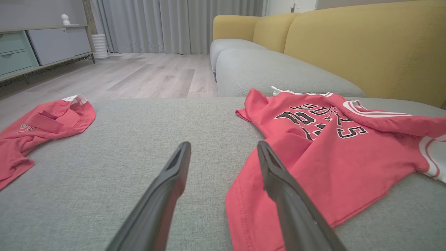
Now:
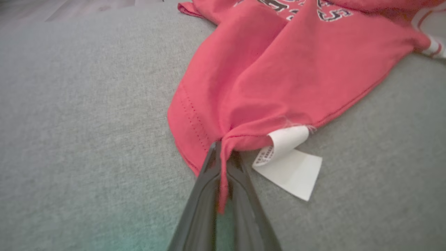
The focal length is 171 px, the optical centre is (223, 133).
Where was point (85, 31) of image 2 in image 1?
[174, 119]
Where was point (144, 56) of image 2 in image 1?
[212, 149]
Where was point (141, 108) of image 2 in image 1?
[210, 189]
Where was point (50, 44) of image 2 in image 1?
[152, 125]
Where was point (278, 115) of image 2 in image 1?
hidden
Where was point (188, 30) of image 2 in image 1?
[241, 132]
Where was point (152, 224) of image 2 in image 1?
out of view
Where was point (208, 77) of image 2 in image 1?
[255, 179]
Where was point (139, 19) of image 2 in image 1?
[209, 116]
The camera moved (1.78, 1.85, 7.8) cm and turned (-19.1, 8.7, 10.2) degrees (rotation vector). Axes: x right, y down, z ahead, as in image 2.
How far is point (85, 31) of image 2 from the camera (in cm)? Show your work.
In image 1: (174, 119)
Lens distortion: too large to triangulate
Depth by eye ≈ 19.0 cm
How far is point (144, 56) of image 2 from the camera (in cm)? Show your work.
In image 1: (212, 149)
Lens distortion: small
With the camera's turn undone = (212, 149) rotated by (19.1, -8.7, -10.2) degrees = (183, 95)
Shift in x = 183 − 144 = 39 px
Pixels from centre = 183 − 223 = -40 px
Depth = (focal length × move right − pixels from centre × move ahead) ÷ shift = (171 × 1.78 − (-40) × 7.8) ÷ 39 = (304.38 − (-312)) ÷ 39 = 616.38 ÷ 39 = 15.8 cm
